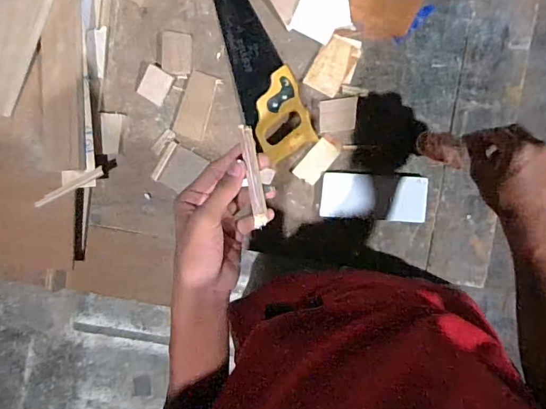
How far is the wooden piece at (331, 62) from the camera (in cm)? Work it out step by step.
Edges: (353, 38), (322, 94)
Actual size ~ 10.9 cm
Size in pixels = sqrt((353 - 322)**2 + (94 - 38)**2) = 64 px
Focal length ~ 430 px
Distance from the camera = focal length * actual size / size in pixels = 430 * 10.9 / 64 = 73.2 cm
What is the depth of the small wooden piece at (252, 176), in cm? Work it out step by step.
Edges: (245, 125), (261, 227)
Actual size ~ 9.5 cm
Size in pixels = sqrt((261 - 245)**2 + (227 - 125)**2) = 103 px
Distance from the camera = focal length * actual size / size in pixels = 430 * 9.5 / 103 = 39.7 cm
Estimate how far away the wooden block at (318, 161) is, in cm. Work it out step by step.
Edges: (333, 143), (301, 179)
Actual size ~ 8.4 cm
Size in pixels = sqrt((333 - 301)**2 + (179 - 143)**2) = 48 px
Distance from the camera = focal length * actual size / size in pixels = 430 * 8.4 / 48 = 75.2 cm
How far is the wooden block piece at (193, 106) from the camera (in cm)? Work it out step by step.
Edges: (207, 74), (185, 138)
Actual size ~ 12.3 cm
Size in pixels = sqrt((207 - 185)**2 + (138 - 74)**2) = 68 px
Distance from the camera = focal length * actual size / size in pixels = 430 * 12.3 / 68 = 77.8 cm
